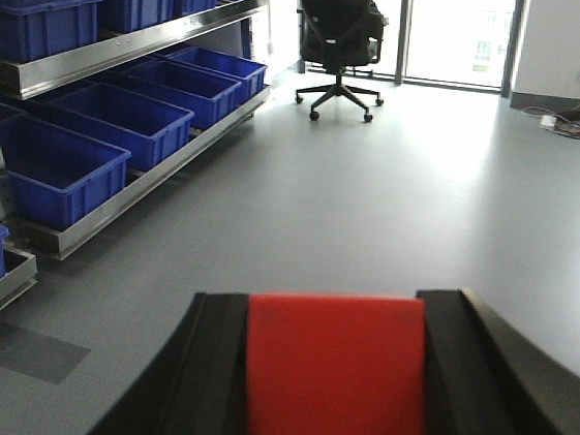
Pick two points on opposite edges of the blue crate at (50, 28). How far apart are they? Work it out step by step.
True size ≈ 13.9 cm
Endpoints: (47, 4), (53, 53)
Apparent size = √((53 − 47)² + (53 − 4)²) = 49 px
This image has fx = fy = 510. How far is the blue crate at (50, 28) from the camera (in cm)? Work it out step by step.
Depth = focal length × true size ÷ apparent size = 510 × 13.9 ÷ 49 = 144.7 cm
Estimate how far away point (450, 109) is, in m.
3.60
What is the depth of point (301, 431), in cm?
9.4
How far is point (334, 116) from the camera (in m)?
3.37
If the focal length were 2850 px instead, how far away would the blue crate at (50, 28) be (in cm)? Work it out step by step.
Depth = focal length × true size ÷ apparent size = 2850 × 13.9 ÷ 49 = 808.5 cm
